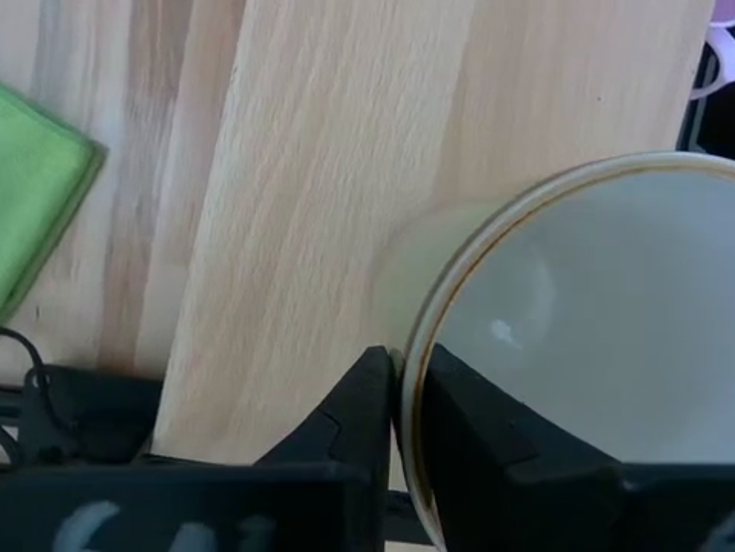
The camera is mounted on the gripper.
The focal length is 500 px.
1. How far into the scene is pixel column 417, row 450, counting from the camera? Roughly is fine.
roughly 3 inches
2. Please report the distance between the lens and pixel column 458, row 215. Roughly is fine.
roughly 8 inches
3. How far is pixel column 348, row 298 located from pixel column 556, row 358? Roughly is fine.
roughly 4 inches
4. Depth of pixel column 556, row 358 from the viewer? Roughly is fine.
roughly 5 inches
